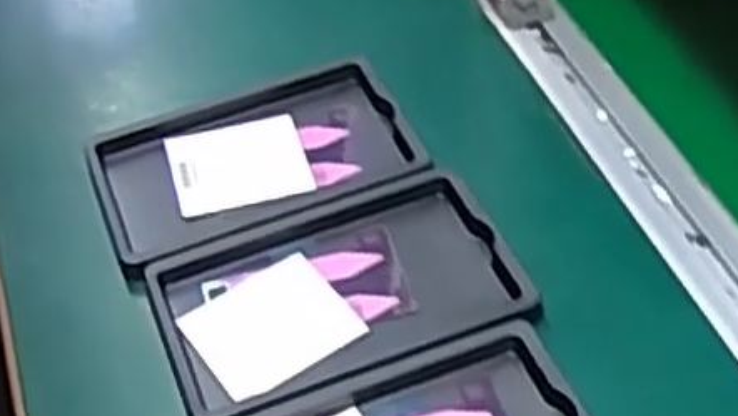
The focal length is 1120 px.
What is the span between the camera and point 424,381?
0.482 metres

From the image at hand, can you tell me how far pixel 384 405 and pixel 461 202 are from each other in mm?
112

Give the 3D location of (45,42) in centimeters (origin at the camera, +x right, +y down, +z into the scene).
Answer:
(-19.1, -9.8, 64.9)

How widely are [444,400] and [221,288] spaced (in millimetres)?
115

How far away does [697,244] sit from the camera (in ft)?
1.792

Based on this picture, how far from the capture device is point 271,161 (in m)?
0.573

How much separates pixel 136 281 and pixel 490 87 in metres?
0.217

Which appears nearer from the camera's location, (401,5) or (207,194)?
(207,194)

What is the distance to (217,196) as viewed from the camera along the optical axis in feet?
1.848

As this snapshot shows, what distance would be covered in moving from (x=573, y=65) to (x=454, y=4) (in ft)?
0.263

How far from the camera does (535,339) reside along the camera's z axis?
489mm

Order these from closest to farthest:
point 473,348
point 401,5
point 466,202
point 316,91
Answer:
point 473,348 → point 466,202 → point 316,91 → point 401,5

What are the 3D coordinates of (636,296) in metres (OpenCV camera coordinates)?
(0.118, 0.039, 0.516)

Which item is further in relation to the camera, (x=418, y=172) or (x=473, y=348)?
(x=418, y=172)

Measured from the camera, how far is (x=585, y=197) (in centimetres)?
55.0

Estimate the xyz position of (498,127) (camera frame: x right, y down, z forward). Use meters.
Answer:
(0.066, -0.041, 0.585)

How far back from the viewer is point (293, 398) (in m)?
0.473

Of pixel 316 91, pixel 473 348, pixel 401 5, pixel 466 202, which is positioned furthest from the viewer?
pixel 401 5

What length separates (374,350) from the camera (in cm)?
49.0

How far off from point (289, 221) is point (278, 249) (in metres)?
0.018

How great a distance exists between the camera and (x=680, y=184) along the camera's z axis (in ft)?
1.897

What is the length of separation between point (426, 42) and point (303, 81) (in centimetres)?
8.6

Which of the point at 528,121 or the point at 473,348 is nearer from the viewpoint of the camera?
the point at 473,348
